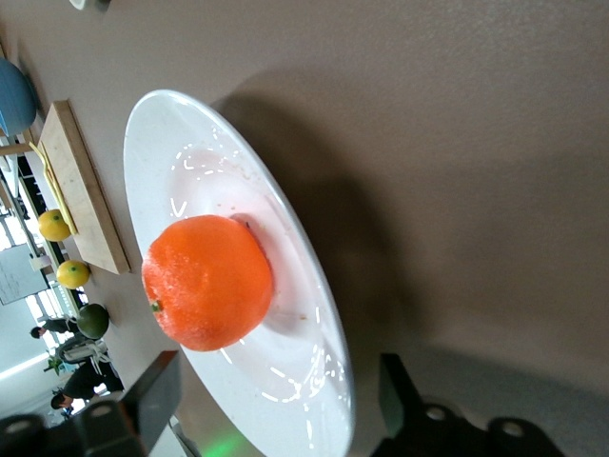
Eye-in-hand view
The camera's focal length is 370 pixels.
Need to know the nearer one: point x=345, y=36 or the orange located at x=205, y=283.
Point x=345, y=36

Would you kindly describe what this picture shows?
The picture, which appears turned on its side, shows an orange fruit on a white plate on a plain surface, with a wooden board, further fruit and people in the background and dark gripper parts at the edge.

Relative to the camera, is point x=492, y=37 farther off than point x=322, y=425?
Nope

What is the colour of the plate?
Glossy white.

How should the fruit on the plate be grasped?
It should be gripped gently around its sides so that it is neither bruised nor allowed to roll away.

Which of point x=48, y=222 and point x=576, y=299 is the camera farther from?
Point x=48, y=222

